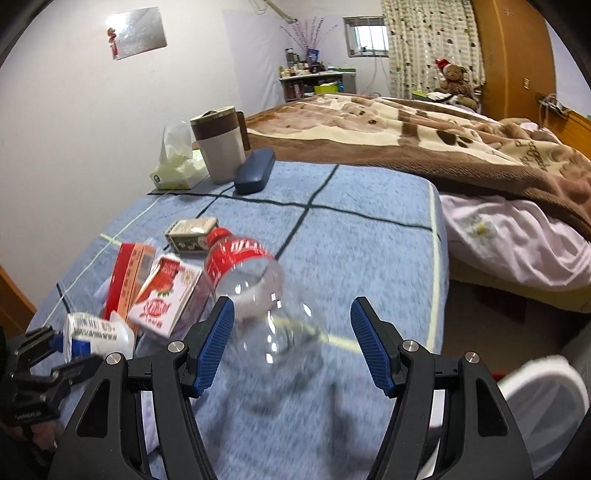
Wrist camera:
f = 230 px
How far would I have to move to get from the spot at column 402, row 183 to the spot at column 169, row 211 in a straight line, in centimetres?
approx. 39.1cm
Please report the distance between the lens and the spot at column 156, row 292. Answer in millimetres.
approx. 173mm
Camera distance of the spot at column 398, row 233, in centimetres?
approx. 23.0cm
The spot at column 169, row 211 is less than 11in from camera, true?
no
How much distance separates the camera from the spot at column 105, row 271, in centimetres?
approx. 27.4cm
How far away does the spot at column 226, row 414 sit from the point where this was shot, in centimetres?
approx. 12.7cm
